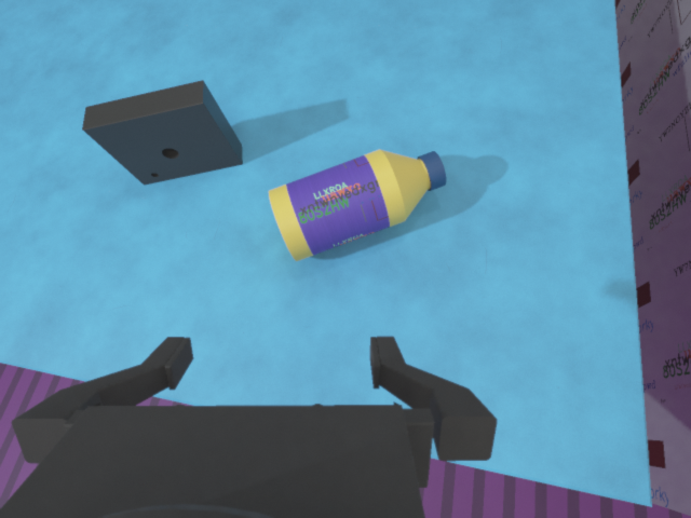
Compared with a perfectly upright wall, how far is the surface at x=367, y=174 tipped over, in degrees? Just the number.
87
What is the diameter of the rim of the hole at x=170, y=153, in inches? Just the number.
0.6
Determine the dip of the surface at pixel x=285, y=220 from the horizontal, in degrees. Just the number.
25
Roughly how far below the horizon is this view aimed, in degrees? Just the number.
66
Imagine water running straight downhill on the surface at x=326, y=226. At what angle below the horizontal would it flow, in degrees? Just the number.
53
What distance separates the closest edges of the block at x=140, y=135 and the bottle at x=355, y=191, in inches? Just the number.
3.0
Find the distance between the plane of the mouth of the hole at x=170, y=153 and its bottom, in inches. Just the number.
0.4
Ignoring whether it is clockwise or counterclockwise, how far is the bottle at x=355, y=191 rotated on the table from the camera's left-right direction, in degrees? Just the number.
19
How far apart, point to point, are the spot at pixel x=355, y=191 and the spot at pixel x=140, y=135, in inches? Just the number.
7.9
